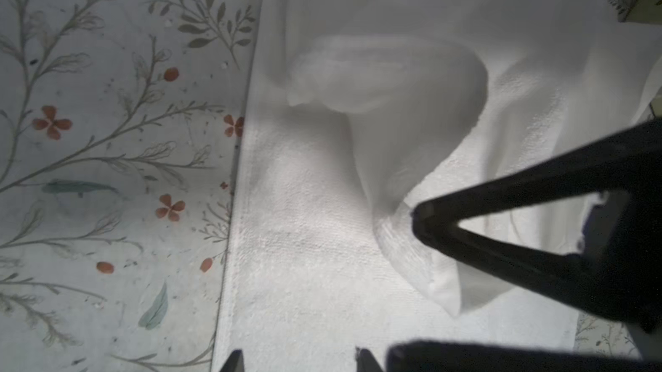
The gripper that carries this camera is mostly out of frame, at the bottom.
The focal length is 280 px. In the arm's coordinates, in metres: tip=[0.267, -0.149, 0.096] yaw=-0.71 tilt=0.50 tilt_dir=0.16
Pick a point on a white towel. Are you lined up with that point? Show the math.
White towel: pixel (317, 298)
Going straight down, the gripper lands at: (250, 281)
Offset right in the picture ≈ 0.045 m
Offset up in the picture ≈ -0.017 m
Picture right, in the arm's axes = (cos(yaw), sin(yaw)) = (cos(-0.71), sin(-0.71)) = (0.758, -0.652)
Picture up, in the arm's axes = (-sin(yaw), cos(yaw)) = (0.652, 0.758)
Move = offset right × picture right + offset up × picture up = 0.045 × (0.758, -0.652) + (-0.017) × (0.652, 0.758) = (0.023, -0.042) m
Target = tip + move = (0.267, -0.149) + (0.023, -0.042) = (0.290, -0.191) m
Length of the move = √(0.023² + (-0.042)²) = 0.048 m
Lined up (within 0.02 m)? 0.048 ≥ 0.02, so no
